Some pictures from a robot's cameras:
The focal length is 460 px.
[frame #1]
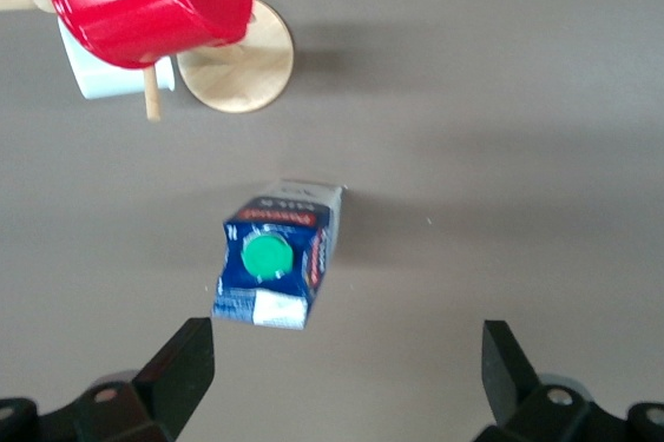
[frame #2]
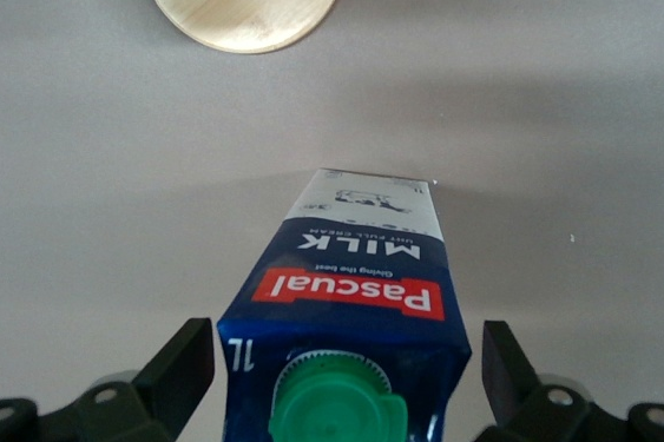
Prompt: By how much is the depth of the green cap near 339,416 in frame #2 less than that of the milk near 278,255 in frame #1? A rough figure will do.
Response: 21 cm

